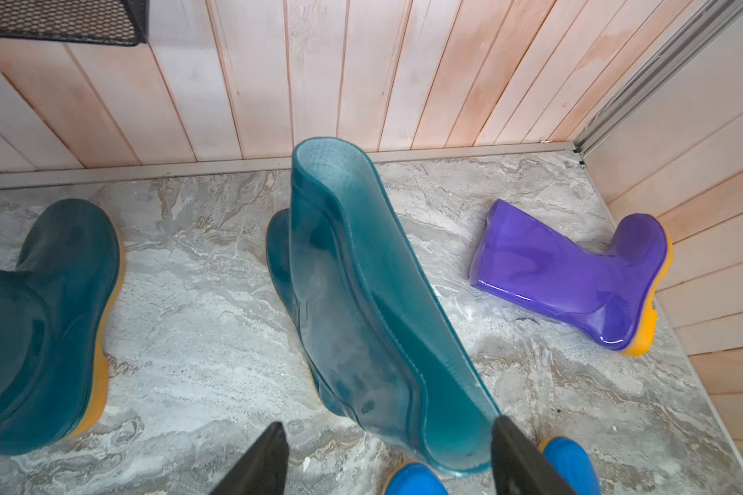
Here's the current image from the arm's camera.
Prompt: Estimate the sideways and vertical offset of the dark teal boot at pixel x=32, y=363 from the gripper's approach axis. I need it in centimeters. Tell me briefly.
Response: It's 28.4 centimeters to the left and 9.3 centimeters down.

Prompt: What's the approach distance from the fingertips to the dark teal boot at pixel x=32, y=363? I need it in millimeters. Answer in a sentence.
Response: The dark teal boot at pixel x=32, y=363 lies ahead of the gripper tips, along the gripper axis, by 120 millimeters.

